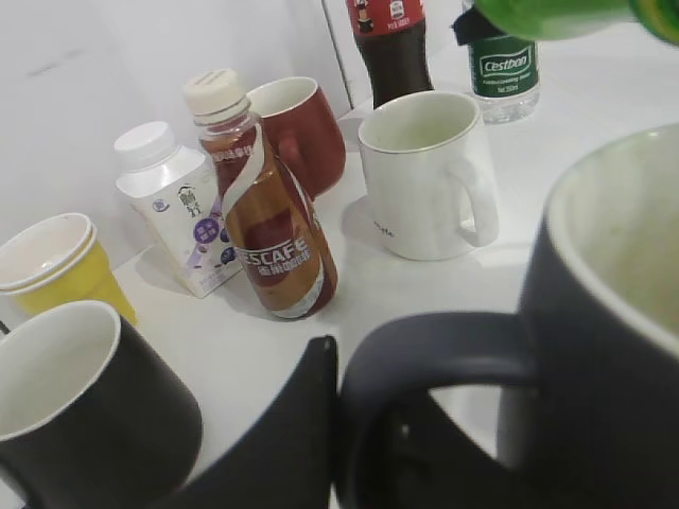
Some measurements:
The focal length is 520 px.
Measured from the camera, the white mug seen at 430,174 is 321 mm away.
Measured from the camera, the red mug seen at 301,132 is 439 mm away.
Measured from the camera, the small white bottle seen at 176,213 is 363 mm away.
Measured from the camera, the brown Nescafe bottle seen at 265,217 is 306 mm away.
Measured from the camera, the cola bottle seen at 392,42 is 429 mm away.
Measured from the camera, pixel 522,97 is 474 mm away.
